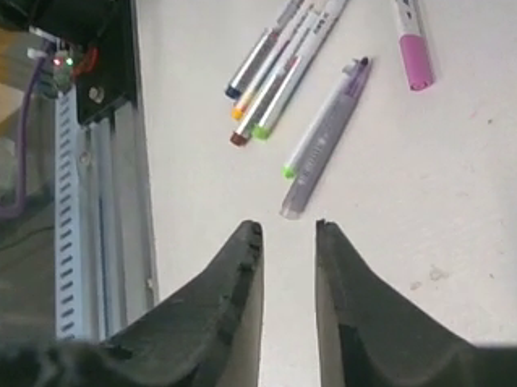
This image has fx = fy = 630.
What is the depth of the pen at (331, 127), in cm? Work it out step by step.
Actual size ≈ 10.5 cm
Endpoints: (286, 217), (366, 58)
Size in the image = √((366 − 286)² + (217 − 58)²) = 178 px
Depth = focal length × actual size ÷ size in the image = 630 × 10.5 ÷ 178 = 37.2 cm
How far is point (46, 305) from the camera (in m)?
0.53
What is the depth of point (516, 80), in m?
0.32
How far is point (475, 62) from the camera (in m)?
0.33
